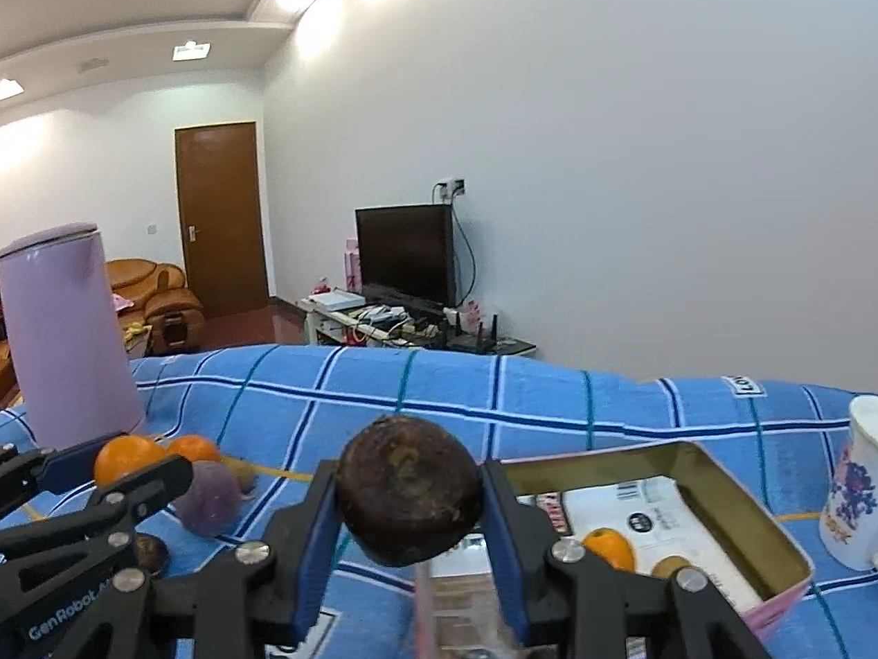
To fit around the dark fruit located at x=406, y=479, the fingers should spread 3.7 centimeters.
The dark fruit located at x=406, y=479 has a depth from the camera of 10.6 centimeters.
